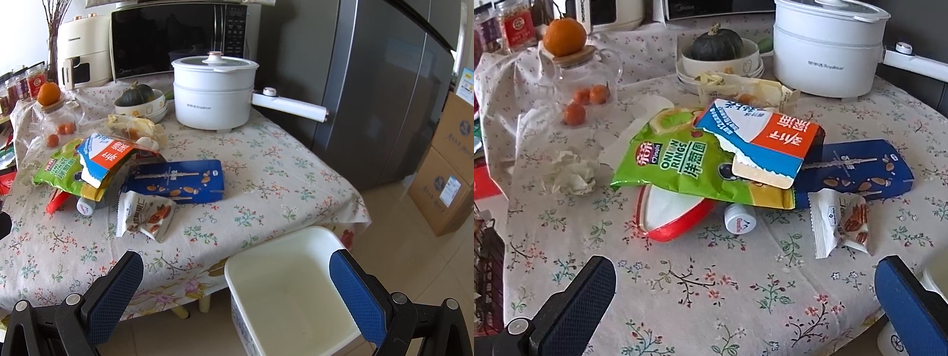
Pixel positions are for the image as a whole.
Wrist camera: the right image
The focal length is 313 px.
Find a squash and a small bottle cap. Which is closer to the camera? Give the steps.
Squash: at (717, 55), depth ≈ 58.3 cm
Small bottle cap: at (739, 219), depth ≈ 32.4 cm
Depths: 32.4 < 58.3
Closer to the camera: small bottle cap
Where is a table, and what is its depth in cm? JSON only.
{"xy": [705, 304], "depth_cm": 28.6}
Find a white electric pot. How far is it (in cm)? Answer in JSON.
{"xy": [827, 45], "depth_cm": 54.2}
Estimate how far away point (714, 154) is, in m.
0.297
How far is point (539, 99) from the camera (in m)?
0.678
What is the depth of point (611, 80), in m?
0.604
